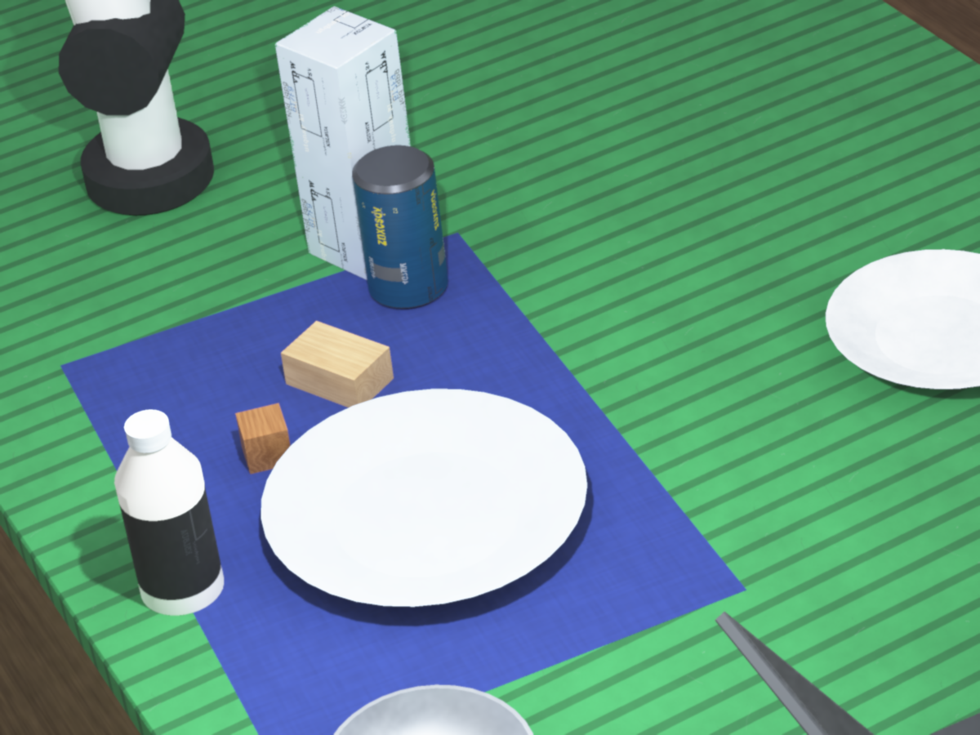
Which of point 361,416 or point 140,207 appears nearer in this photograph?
point 361,416

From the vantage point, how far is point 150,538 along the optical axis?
177.8 centimetres

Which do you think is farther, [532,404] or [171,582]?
[532,404]

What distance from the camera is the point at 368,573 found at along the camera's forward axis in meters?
1.830

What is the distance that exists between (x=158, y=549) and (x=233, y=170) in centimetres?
57.0

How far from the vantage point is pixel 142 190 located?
2202 mm

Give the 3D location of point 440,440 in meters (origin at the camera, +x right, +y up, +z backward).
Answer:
(-0.037, -0.055, -1.937)

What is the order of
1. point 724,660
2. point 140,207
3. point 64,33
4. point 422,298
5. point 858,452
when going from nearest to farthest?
1. point 724,660
2. point 858,452
3. point 422,298
4. point 140,207
5. point 64,33

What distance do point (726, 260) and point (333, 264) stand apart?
1.075 feet

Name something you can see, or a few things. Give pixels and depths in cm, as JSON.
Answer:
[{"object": "plate", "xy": [424, 497], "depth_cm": 189.3}]

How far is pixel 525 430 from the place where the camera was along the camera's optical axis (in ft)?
6.303

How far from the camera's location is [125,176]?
221.0 centimetres

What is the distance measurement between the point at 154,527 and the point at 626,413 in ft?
1.285

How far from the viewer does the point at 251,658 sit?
1.781 meters

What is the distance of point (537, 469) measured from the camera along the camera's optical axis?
1.895 m

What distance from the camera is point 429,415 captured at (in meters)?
1.949

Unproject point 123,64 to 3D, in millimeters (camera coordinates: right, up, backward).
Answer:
(-306, 253, -2133)

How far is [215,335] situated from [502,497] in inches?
12.85
